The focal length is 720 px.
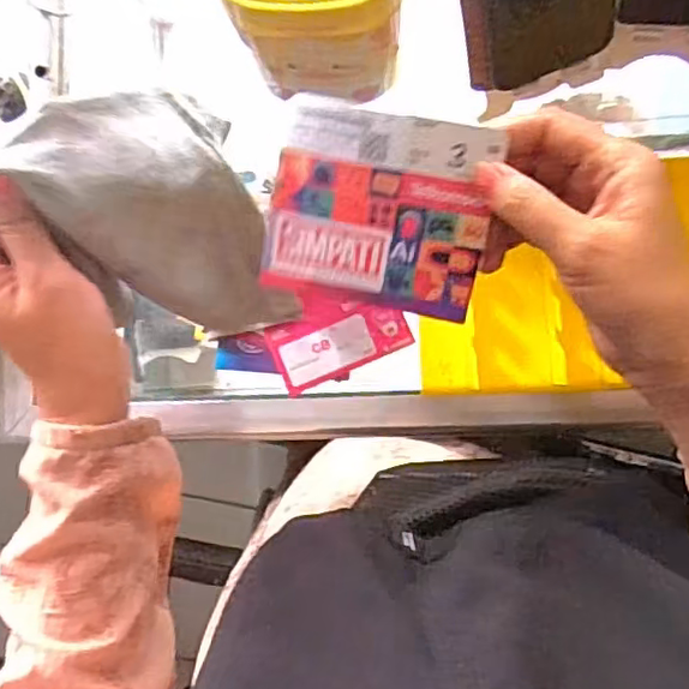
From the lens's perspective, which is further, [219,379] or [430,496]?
[219,379]

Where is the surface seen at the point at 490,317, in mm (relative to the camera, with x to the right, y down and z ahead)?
(91, -17, 448)

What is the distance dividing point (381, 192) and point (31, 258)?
16.1cm

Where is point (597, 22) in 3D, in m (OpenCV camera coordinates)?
(0.147, -0.187, 0.417)

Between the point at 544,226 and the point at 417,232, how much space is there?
59 millimetres

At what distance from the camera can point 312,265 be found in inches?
13.34

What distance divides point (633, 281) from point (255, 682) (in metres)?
0.204

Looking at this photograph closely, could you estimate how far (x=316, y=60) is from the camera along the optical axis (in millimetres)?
424

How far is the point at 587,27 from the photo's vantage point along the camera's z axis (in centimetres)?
41.7

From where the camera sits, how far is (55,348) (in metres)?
0.330

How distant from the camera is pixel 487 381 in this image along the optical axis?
1.439 feet

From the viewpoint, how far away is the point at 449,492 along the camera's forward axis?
1.362 ft

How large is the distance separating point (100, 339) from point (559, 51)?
12.22 inches

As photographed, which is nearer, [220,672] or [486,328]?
[220,672]

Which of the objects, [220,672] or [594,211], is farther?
[594,211]

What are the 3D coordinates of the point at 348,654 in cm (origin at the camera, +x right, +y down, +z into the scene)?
(0.2, 11.5, 26.6)

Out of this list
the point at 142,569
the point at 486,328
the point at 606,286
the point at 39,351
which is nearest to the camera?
the point at 606,286

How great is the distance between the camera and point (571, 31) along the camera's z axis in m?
0.419

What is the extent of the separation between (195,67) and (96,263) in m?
0.598

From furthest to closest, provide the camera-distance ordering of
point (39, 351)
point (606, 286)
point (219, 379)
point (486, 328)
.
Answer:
1. point (219, 379)
2. point (486, 328)
3. point (39, 351)
4. point (606, 286)

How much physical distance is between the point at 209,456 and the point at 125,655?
1.036m

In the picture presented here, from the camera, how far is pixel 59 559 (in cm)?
34.1

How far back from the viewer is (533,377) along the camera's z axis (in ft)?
1.433
